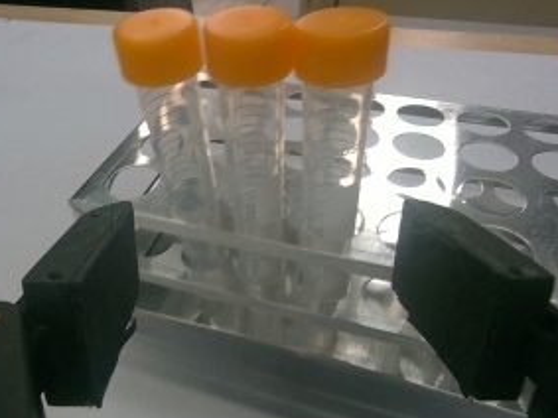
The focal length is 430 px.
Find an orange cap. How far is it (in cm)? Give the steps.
Location: (342, 34)
Endpoints: (296, 48), (387, 48)
Span in pixels = 387 − 296 = 91 px
Physical span ≈ 1.9 cm
Depth = focal length × physical span ÷ span in pixels = 430 × 1.9 ÷ 91 = 9.0 cm
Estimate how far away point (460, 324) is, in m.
0.08
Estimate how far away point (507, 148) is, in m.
0.15
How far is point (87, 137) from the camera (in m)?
0.31
